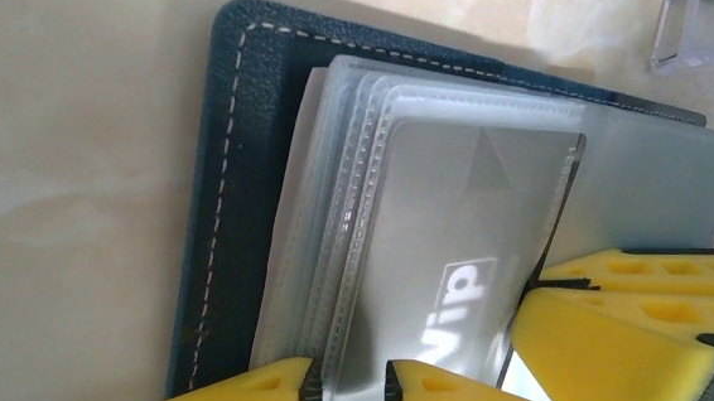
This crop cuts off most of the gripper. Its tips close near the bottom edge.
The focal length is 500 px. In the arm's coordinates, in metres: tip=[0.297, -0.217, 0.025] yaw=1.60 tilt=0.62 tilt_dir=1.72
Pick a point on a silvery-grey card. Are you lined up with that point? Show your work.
Silvery-grey card: pixel (457, 222)
Where the gripper would land if lowered vertically: (343, 374)
Gap right in the image ≈ 0.027 m
Gap up in the image ≈ 0.026 m
Image right, in the arm's axes = (cos(yaw), sin(yaw)) = (cos(1.60), sin(1.60)) = (-0.029, 1.000)
Image up, in the arm's axes = (-sin(yaw), cos(yaw)) = (-1.000, -0.029)
Move = gap right · image right + gap up · image up = 0.027 · (-0.029, 1.000) + 0.026 · (-1.000, -0.029) = (-0.027, 0.026) m
New position = tip + move = (0.297, -0.217) + (-0.027, 0.026) = (0.270, -0.191) m
Length of the move = √((-0.027)² + 0.026²) = 0.037 m
Lined up (within 0.02 m)? 0.037 ≥ 0.02, so no
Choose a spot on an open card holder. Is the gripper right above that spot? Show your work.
Open card holder: pixel (223, 184)
Where the gripper would land if lowered vertically: (343, 374)
Gap right in the image ≈ -0.017 m
Gap up in the image ≈ 0.041 m
Image right, in the arm's axes = (cos(yaw), sin(yaw)) = (cos(1.60), sin(1.60)) = (-0.029, 1.000)
Image up, in the arm's axes = (-sin(yaw), cos(yaw)) = (-1.000, -0.029)
Move = gap right · image right + gap up · image up = -0.017 · (-0.029, 1.000) + 0.041 · (-1.000, -0.029) = (-0.041, -0.018) m
New position = tip + move = (0.297, -0.217) + (-0.041, -0.018) = (0.256, -0.235) m
Length of the move = √((-0.041)² + (-0.018)²) = 0.045 m
Lined up (within 0.02 m)? 0.045 ≥ 0.02, so no
